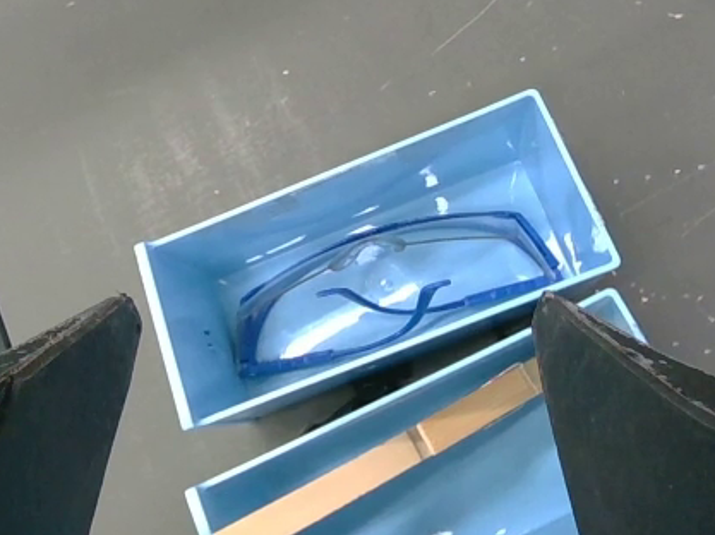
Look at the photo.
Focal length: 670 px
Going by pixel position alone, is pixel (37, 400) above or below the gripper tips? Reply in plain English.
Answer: In the photo, pixel (37, 400) is below the gripper tips.
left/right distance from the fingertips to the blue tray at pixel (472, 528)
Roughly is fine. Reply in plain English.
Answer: Should be 0.05m to the right.
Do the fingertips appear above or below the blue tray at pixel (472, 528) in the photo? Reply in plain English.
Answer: The fingertips appear above the blue tray at pixel (472, 528) in the photo.
